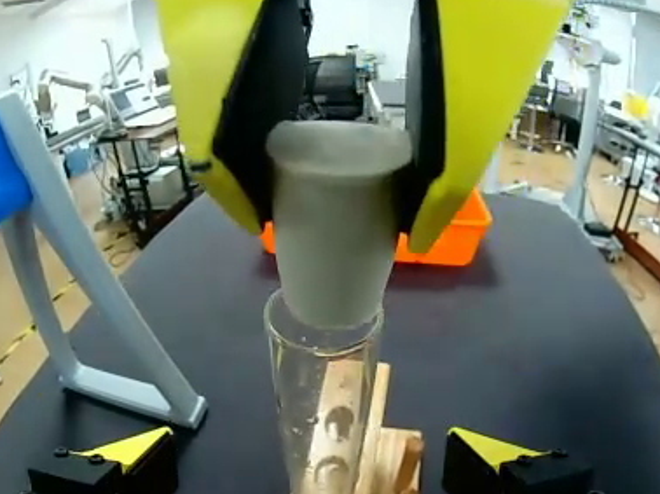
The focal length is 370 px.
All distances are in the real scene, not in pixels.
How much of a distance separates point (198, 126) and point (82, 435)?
0.31 metres

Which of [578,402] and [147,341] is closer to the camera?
[147,341]

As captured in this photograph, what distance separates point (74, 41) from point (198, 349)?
19.448ft

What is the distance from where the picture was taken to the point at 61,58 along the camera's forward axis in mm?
3700

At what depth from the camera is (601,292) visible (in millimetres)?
388

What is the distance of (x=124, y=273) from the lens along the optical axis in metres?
0.45

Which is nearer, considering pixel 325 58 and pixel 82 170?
pixel 325 58

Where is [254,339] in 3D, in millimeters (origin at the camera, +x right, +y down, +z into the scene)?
(-73, 88, 342)

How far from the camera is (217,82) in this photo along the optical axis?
68mm

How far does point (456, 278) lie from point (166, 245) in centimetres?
40.1

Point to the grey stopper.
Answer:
[334,220]

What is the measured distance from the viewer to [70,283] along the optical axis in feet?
6.00

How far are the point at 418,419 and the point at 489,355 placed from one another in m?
0.10

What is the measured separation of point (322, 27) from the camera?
173.95 inches

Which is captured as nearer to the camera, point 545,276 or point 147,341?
point 147,341

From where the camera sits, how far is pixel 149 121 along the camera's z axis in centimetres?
181.0

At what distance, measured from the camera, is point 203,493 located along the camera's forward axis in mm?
206

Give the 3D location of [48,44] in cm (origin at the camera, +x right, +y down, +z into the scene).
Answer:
(-370.8, -298.4, 339.8)
